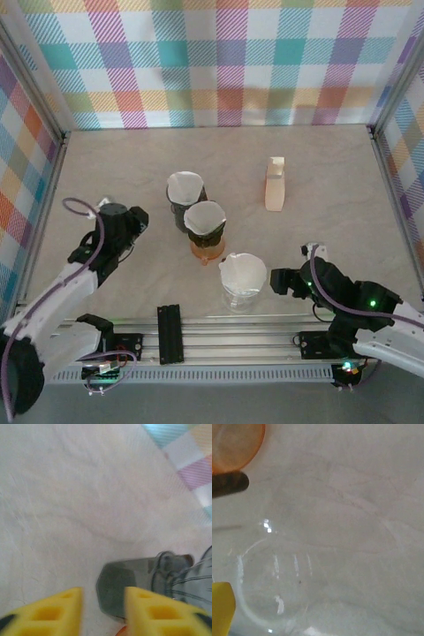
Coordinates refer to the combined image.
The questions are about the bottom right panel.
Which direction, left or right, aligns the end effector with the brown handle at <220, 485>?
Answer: left
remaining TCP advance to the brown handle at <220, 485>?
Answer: about 12.6 centimetres
